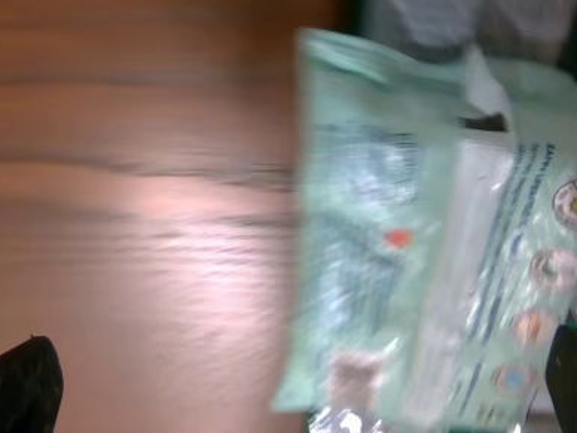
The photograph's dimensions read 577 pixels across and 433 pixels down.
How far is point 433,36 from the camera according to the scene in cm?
13.2

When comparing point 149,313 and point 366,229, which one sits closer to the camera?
point 366,229

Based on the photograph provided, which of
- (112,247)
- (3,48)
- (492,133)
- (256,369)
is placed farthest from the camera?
(256,369)

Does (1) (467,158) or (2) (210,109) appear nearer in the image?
(1) (467,158)

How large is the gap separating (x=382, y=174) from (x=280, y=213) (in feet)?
0.169

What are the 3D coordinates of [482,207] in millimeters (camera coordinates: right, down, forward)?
(49, -2, 122)

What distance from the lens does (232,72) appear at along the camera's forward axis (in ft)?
0.481

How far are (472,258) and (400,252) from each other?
0.019m

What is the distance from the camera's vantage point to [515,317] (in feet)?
0.443

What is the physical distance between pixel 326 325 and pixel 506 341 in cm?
5.3

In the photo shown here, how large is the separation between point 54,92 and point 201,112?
0.157 feet

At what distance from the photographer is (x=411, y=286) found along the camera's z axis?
0.450 ft

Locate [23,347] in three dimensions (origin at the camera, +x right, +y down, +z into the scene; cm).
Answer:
(-4.8, 2.4, 8.9)

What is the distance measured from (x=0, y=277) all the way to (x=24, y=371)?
0.120 meters

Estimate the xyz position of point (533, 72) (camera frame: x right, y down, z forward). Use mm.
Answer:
(60, -35, 116)

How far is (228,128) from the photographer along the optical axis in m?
0.155

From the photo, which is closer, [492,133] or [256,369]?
[492,133]

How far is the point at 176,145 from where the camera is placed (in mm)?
159

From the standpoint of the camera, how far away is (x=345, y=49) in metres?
0.117

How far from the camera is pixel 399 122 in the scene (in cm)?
11.7

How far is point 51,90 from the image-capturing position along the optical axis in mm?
153

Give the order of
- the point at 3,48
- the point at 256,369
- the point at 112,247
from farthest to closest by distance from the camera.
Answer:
the point at 256,369, the point at 112,247, the point at 3,48

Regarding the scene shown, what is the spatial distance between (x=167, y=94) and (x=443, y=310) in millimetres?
106
